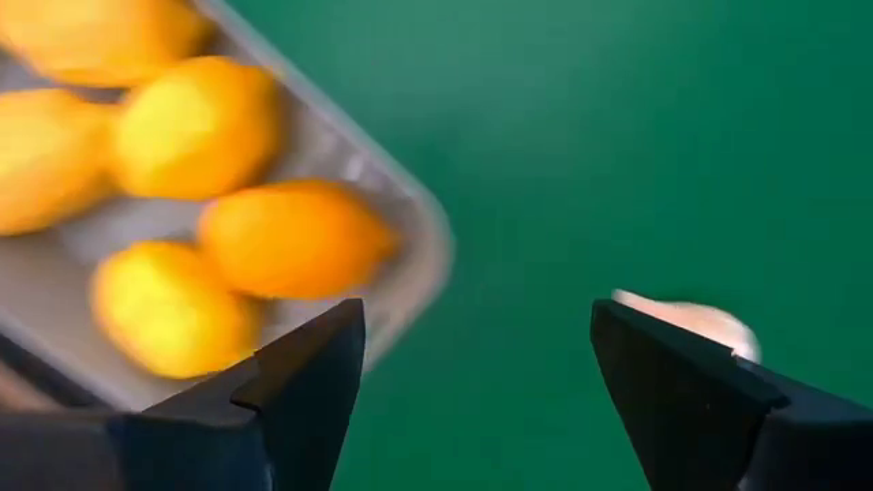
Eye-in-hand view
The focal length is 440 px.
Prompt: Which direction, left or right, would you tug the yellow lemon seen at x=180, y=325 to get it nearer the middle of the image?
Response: right

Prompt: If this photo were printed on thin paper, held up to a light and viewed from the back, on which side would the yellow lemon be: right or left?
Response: right

